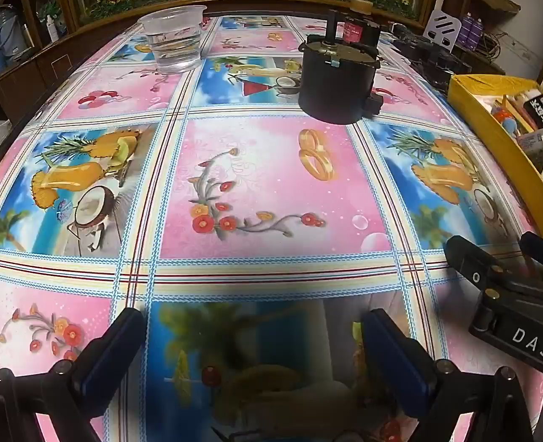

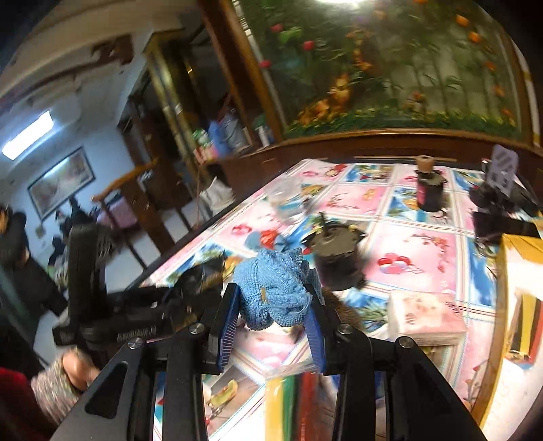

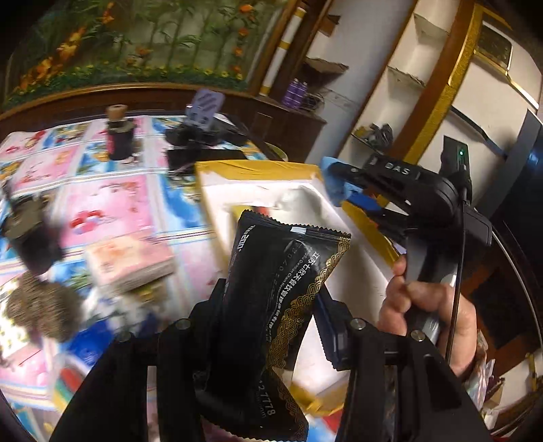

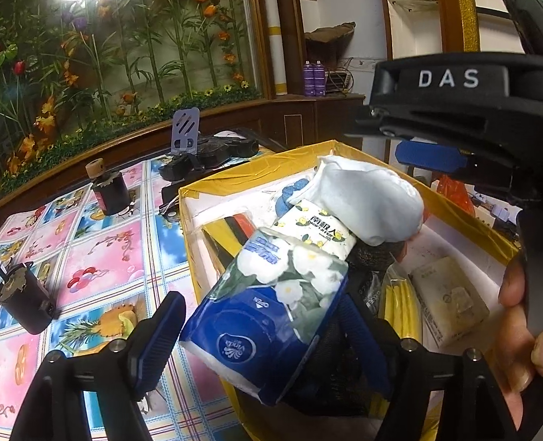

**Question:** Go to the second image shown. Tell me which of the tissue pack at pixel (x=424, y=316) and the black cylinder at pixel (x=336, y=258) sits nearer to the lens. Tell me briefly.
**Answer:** Looks like the tissue pack.

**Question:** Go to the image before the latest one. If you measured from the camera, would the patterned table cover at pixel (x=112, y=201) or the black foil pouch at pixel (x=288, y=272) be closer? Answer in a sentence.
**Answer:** That's the black foil pouch.

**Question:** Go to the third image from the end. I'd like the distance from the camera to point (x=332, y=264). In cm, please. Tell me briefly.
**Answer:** Around 20.7 centimetres.

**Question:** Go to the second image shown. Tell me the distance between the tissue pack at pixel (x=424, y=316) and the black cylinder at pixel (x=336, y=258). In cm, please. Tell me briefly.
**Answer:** ~10.6 centimetres

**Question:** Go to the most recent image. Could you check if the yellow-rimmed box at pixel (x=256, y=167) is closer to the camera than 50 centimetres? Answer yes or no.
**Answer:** yes

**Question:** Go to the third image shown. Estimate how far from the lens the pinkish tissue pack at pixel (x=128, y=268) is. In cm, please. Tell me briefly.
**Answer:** Maybe 13.2 centimetres.

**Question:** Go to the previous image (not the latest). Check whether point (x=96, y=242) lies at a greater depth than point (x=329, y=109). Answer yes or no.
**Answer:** no

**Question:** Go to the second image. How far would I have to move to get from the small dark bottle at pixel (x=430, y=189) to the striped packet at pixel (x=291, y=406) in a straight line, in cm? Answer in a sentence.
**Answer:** That's roughly 35.1 centimetres.

